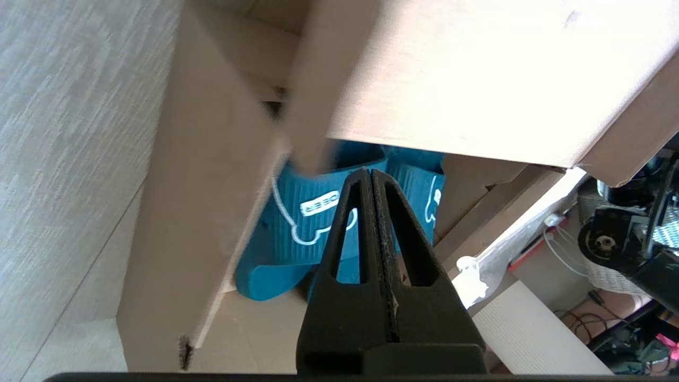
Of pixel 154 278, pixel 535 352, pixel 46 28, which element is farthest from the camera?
pixel 535 352

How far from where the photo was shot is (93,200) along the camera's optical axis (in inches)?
8.48

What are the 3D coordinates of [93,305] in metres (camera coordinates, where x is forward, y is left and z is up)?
(0.277, 0.200, -0.089)

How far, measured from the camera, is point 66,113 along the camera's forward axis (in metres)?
0.17

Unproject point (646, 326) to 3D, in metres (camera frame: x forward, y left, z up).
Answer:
(1.296, -1.161, -0.493)

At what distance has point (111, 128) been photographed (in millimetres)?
191

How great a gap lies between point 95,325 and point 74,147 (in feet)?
0.61

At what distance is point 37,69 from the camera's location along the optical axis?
156 mm

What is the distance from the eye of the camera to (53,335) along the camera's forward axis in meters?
0.28

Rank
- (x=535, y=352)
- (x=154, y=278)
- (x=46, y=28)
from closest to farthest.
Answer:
(x=46, y=28)
(x=154, y=278)
(x=535, y=352)

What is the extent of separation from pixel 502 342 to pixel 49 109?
54.98 inches

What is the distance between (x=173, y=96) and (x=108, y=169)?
0.07 meters

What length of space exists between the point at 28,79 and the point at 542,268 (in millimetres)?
1748

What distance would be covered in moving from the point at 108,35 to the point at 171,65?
0.03 m

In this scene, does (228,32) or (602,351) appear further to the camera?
(602,351)

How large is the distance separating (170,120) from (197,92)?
3.7 cm

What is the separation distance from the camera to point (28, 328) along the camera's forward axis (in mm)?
255

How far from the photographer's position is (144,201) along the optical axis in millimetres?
229

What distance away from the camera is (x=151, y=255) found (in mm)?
224

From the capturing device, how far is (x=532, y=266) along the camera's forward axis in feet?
5.05

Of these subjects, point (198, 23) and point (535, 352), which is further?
point (535, 352)

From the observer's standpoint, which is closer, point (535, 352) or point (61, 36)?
point (61, 36)

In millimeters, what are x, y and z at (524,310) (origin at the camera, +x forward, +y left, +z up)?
(1248, -672, -416)
